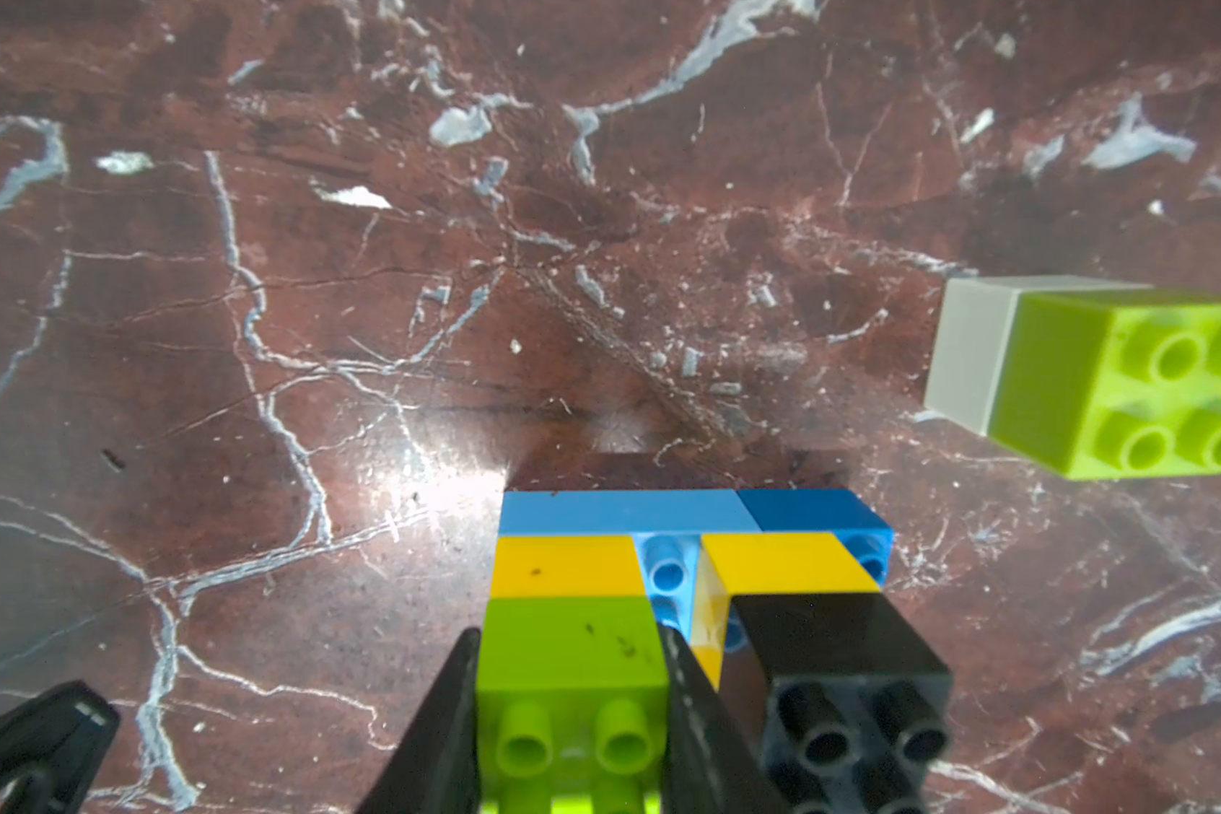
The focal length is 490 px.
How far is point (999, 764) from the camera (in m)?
0.169
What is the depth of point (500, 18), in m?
0.102
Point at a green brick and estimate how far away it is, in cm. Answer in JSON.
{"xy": [571, 664], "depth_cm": 7.7}
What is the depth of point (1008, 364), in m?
0.105
